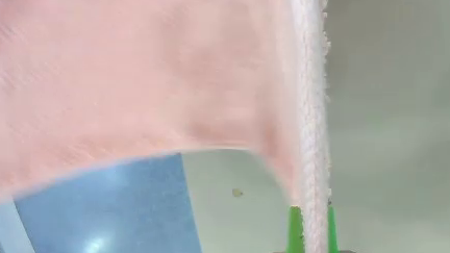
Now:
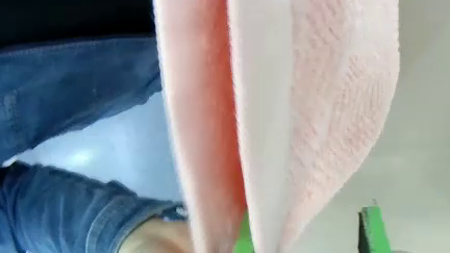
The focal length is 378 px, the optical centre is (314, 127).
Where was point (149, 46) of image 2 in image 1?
hidden
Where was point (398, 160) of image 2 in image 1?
[381, 164]
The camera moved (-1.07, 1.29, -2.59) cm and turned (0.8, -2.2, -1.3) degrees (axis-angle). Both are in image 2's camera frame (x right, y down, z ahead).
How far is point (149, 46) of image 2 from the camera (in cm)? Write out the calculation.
Same point in image 1: hidden, so can't triangulate
Estimated depth ~ 50.2 cm
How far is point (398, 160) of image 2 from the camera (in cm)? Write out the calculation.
Same point in image 1: (381, 164)
Lens distortion: small
Corrected for the turn = (381, 164) rotated by (-0.8, 2.2, 1.3) degrees = (395, 171)
Disparity in y = 171 - 160 = 11 px
Pixels from centre = 171 - 127 = 44 px
Depth = (focal length * move down - pixels from centre * move ahead) / disparity = (378 * 1.29 - 44 * (-2.59)) / 11 = (487.62 - (-113.96)) / 11 = 601.58 / 11 = 54.7 cm
